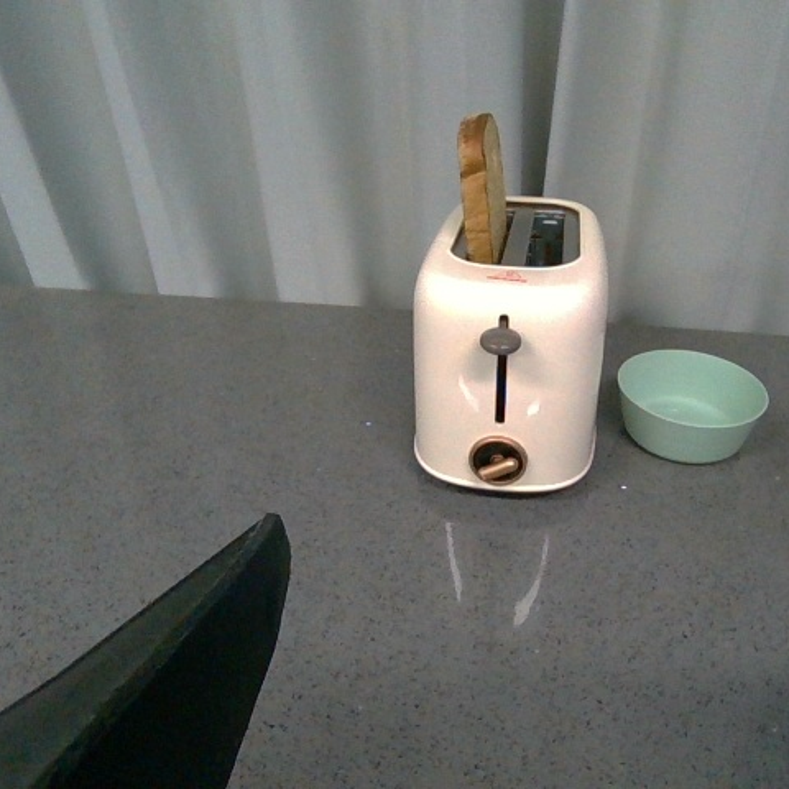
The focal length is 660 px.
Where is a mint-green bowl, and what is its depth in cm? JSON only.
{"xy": [692, 403], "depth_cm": 58.8}
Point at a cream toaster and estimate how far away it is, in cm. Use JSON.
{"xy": [510, 332], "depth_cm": 38.3}
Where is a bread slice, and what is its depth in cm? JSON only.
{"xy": [477, 135], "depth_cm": 42.2}
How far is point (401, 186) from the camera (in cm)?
69.1
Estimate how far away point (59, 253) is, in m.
0.759
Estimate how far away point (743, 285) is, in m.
0.710
